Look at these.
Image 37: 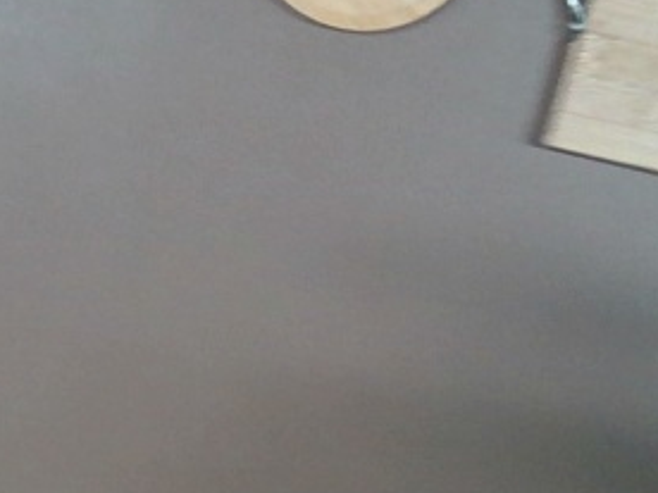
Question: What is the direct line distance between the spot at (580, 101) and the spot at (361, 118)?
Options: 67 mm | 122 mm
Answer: 122 mm

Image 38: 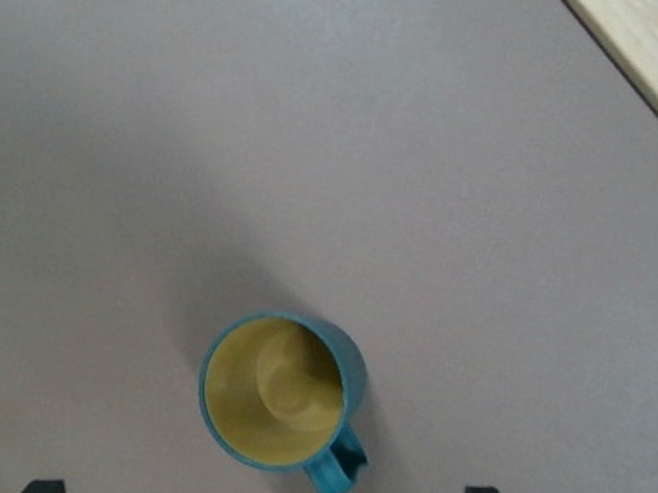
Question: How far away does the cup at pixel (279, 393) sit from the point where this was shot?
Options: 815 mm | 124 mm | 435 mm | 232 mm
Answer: 435 mm

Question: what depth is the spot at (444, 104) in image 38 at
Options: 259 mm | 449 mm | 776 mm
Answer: 449 mm

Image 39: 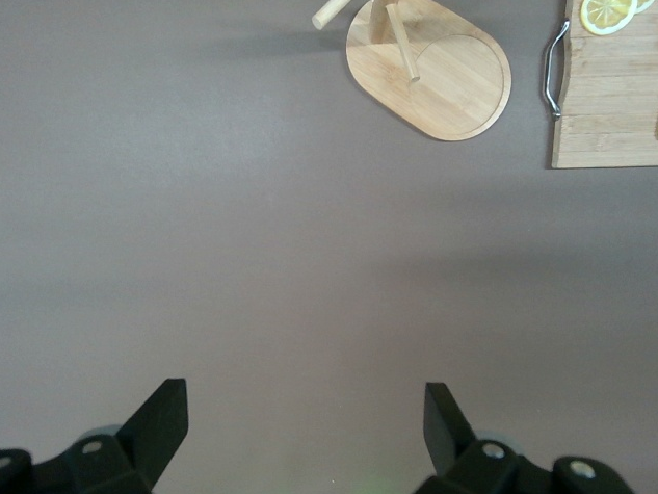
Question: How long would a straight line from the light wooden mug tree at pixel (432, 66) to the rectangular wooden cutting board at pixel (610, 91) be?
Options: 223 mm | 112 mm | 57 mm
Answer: 223 mm

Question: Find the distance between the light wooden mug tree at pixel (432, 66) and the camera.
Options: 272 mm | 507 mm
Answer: 507 mm

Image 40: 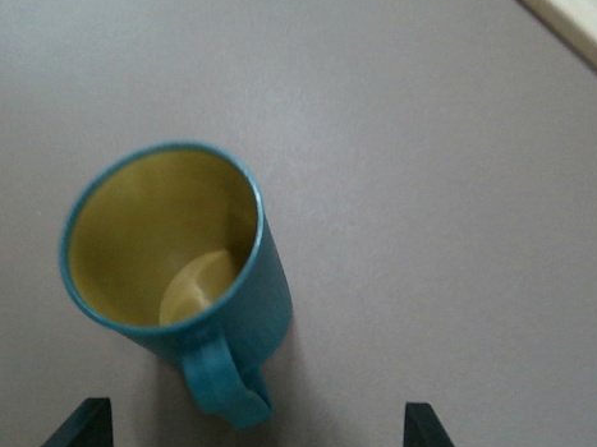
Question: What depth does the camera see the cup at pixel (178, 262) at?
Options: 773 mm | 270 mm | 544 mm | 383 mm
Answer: 270 mm

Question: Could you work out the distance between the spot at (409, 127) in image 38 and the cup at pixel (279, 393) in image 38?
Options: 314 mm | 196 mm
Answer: 196 mm

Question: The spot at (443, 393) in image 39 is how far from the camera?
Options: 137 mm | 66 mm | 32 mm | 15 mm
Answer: 137 mm

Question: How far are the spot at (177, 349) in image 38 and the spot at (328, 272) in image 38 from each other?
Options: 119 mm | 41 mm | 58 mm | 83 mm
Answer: 119 mm

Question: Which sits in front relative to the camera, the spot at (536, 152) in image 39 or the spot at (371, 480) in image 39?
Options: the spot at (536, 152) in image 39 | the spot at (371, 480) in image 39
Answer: the spot at (536, 152) in image 39

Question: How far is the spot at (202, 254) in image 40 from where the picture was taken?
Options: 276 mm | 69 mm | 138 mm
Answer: 276 mm

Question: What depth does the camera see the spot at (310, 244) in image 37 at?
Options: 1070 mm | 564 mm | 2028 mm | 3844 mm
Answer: 564 mm

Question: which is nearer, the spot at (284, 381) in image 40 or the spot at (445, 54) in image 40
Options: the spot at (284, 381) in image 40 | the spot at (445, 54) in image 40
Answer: the spot at (284, 381) in image 40

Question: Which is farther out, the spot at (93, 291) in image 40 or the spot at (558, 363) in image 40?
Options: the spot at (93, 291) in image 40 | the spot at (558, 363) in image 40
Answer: the spot at (558, 363) in image 40

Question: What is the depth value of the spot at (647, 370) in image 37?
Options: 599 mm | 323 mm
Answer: 599 mm

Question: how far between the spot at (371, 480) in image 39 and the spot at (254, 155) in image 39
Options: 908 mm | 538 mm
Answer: 538 mm

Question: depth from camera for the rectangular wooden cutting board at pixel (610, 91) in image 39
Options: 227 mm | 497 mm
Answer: 497 mm

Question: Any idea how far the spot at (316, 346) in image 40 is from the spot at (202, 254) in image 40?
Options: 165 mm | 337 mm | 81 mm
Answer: 81 mm

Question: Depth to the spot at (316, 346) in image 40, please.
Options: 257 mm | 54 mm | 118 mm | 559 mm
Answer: 257 mm

